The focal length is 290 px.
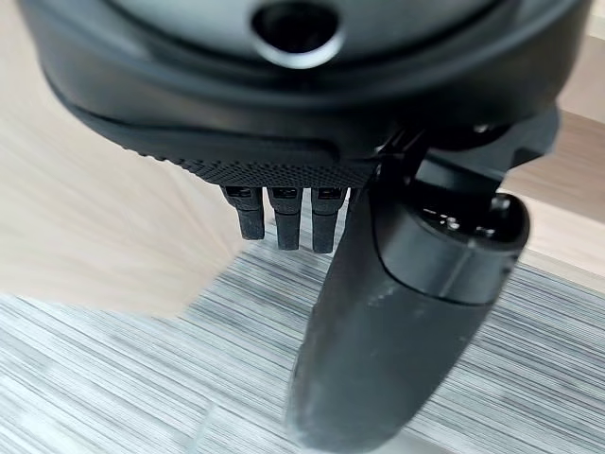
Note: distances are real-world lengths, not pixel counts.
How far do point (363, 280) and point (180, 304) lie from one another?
1.868 ft

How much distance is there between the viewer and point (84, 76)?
0.047 meters

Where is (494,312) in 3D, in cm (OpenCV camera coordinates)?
(33.7, 14.0, 54.2)

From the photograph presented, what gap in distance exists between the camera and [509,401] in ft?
1.644

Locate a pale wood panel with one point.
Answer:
(95,217)

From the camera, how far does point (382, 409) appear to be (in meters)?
0.076

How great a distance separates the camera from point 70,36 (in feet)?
0.135

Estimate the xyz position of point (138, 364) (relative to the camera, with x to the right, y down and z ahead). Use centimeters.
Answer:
(-35.5, 25.2, 57.5)

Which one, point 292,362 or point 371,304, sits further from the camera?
point 292,362

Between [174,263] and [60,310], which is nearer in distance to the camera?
[174,263]

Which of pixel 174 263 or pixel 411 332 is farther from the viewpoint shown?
pixel 174 263

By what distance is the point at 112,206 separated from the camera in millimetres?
290

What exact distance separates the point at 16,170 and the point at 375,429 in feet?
0.923

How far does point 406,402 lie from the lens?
75mm

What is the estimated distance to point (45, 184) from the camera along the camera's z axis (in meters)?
0.226

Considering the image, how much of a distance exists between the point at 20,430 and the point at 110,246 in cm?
58.1

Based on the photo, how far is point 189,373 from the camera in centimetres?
56.2

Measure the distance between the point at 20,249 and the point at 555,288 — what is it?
2.525 ft
